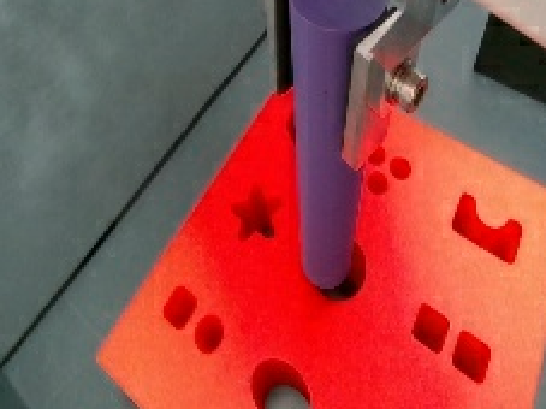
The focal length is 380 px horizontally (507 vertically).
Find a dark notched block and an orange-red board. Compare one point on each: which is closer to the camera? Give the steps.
Dark notched block: pixel (508, 56), depth ≈ 35.3 cm
Orange-red board: pixel (431, 374), depth ≈ 21.5 cm
Comparison: 21.5 < 35.3
Answer: orange-red board
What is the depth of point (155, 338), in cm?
23.5
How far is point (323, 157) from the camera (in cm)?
16.5
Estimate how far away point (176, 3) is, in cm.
36.5
